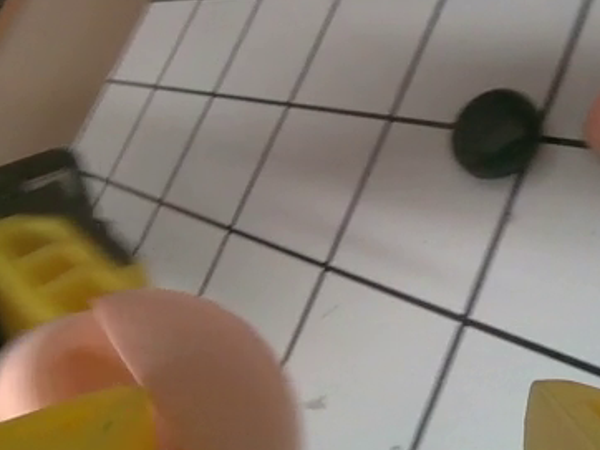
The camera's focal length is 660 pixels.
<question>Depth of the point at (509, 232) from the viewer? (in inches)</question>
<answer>12.7</answer>
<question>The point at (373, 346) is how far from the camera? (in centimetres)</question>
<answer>35.1</answer>
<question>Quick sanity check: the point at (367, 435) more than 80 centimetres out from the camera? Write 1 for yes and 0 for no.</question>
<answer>0</answer>
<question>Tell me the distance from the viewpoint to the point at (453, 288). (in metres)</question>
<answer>0.331</answer>
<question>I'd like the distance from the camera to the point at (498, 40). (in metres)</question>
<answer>0.369</answer>
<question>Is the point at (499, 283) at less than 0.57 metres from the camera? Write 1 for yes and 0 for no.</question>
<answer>1</answer>
